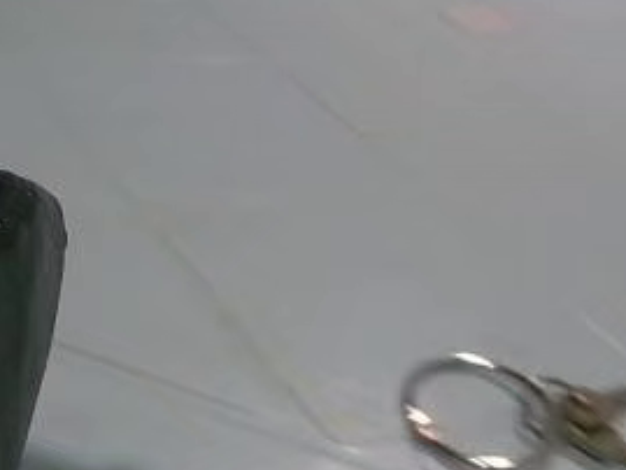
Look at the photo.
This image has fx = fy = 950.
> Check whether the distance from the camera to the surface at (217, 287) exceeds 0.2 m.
yes
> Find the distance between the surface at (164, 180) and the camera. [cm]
32.4 cm
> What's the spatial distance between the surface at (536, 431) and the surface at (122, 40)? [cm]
24.9 cm
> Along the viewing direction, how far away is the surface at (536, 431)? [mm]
260 mm
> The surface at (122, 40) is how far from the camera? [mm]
411 mm
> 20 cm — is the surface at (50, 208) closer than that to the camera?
yes
